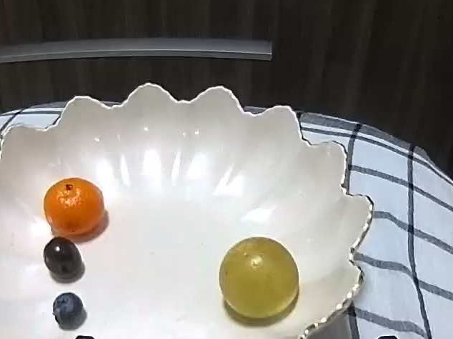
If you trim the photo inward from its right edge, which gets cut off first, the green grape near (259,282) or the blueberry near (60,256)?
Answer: The green grape
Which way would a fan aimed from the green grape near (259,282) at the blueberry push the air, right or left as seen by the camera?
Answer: Left
